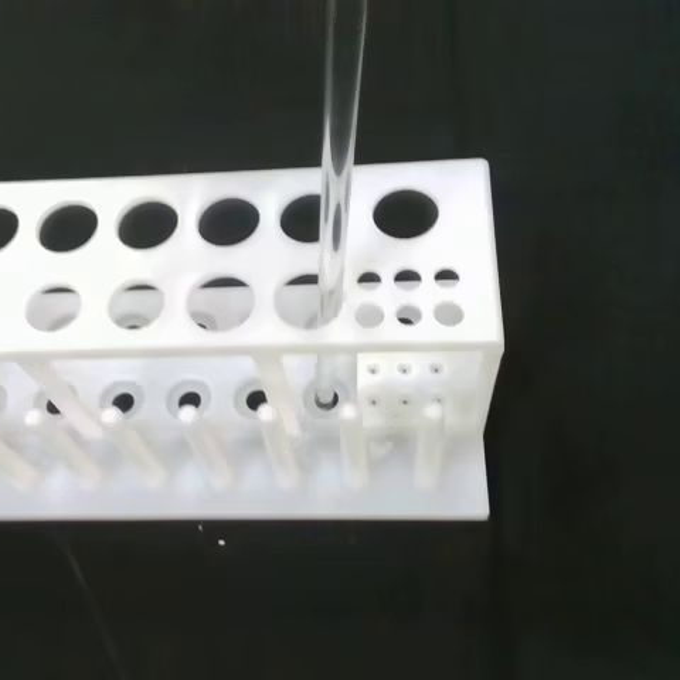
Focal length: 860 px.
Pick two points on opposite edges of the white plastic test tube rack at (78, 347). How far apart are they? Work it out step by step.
True size: about 13.1 cm
Edges: (160, 177), (161, 517)
Size in pixels = sqrt((161 - 160)^2 + (517 - 177)^2) = 340 px
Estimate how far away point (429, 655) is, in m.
0.307
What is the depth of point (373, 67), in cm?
44.2
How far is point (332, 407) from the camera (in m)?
0.349
